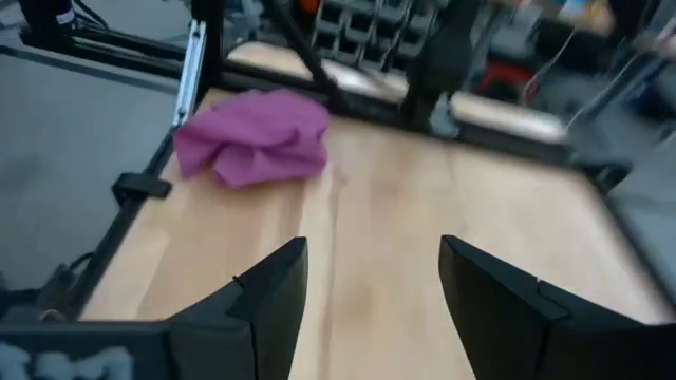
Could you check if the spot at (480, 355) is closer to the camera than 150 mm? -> Yep.
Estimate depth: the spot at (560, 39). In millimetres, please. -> Approx. 2338 mm.
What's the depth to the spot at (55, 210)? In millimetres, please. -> Approx. 1187 mm.
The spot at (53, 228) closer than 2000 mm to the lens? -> Yep.
